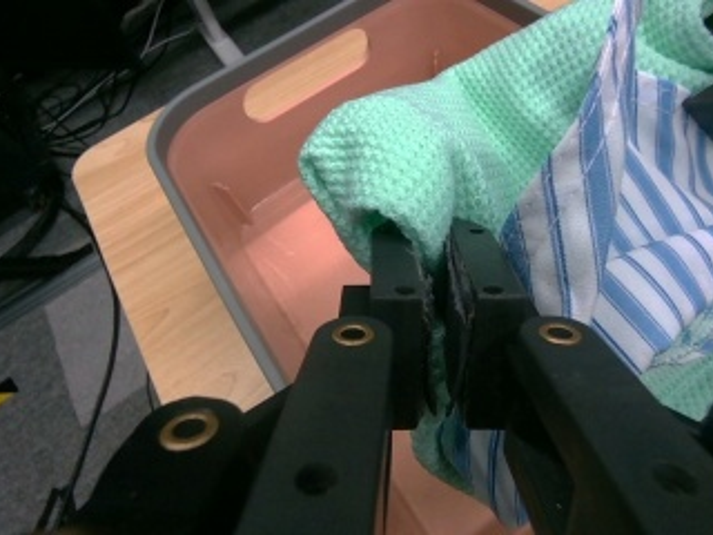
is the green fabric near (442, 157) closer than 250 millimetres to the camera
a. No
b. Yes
b. Yes
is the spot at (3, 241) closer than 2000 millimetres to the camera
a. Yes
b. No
a. Yes
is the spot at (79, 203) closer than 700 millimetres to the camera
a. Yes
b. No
b. No
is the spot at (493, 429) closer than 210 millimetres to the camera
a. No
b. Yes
b. Yes
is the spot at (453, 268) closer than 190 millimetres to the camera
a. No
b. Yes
b. Yes
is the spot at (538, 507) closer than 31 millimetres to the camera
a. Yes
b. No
b. No
